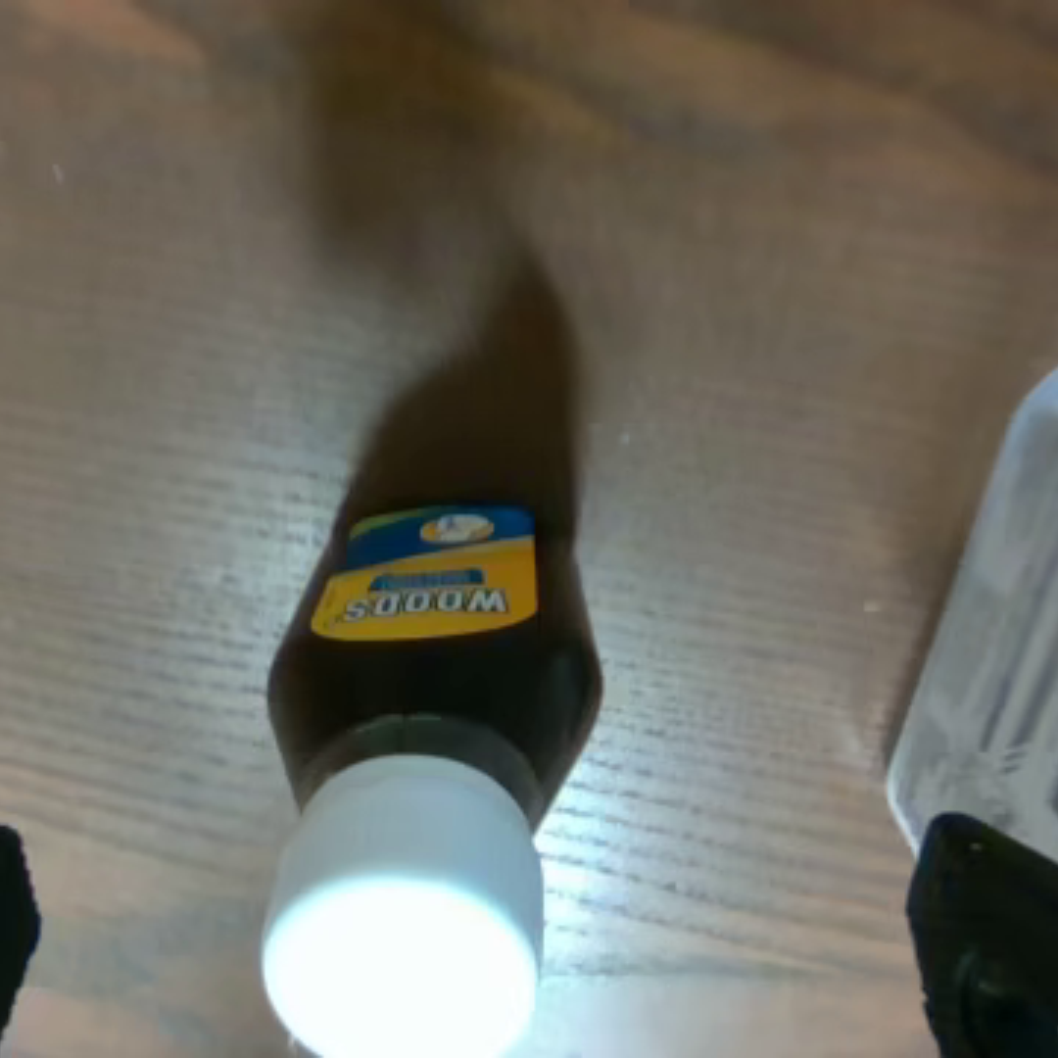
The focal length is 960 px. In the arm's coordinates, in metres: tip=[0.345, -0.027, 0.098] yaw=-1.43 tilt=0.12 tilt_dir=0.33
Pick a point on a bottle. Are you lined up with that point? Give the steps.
Bottle: pixel (436, 659)
Spot straight below the gripper: (439, 855)
Error right in the picture ≈ -0.002 m
Error up in the picture ≈ 0.003 m
Picture right, in the arm's axes = (cos(yaw), sin(yaw)) = (cos(-1.43), sin(-1.43)) = (0.140, -0.990)
Picture up, in the arm's axes = (-sin(yaw), cos(yaw)) = (0.990, 0.140)
Move = error right × picture right + error up × picture up = -0.002 × (0.140, -0.990) + 0.003 × (0.990, 0.140) = (0.003, 0.002) m
New position = tip + move = (0.345, -0.027) + (0.003, 0.002) = (0.348, -0.025) m
Length of the move = √(0.003² + 0.002²) = 0.004 m
Lined up (within 0.02 m)? 0.004 < 0.02, so yes
